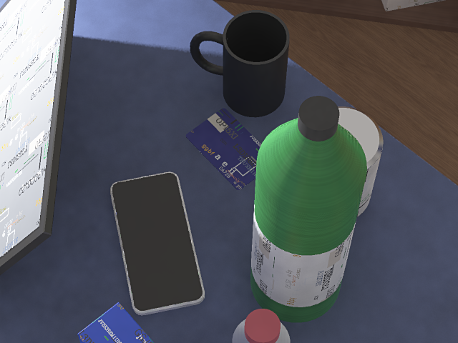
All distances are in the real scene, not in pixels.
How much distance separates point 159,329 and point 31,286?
0.133 metres

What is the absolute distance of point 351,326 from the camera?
1086 millimetres

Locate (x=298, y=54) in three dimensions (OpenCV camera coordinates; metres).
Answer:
(0.133, -0.223, 2.164)

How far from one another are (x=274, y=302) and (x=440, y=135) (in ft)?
3.585

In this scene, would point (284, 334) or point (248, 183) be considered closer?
point (284, 334)

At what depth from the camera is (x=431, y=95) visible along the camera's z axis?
2.121m

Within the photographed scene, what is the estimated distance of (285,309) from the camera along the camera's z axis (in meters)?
1.062

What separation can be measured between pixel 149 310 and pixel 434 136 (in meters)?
1.110

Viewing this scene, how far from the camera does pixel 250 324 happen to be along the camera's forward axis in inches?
37.26

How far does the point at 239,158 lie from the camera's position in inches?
46.21

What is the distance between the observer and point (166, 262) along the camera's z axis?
1.109 metres

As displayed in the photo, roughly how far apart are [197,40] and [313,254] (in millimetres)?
305

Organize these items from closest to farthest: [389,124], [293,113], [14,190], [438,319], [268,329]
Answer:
[268,329] < [14,190] < [438,319] < [293,113] < [389,124]

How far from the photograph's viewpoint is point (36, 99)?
3.396 ft

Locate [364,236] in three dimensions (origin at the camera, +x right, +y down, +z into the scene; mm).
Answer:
(135, 65, 1132)

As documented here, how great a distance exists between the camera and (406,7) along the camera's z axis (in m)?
2.198

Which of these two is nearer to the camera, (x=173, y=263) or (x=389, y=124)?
(x=173, y=263)

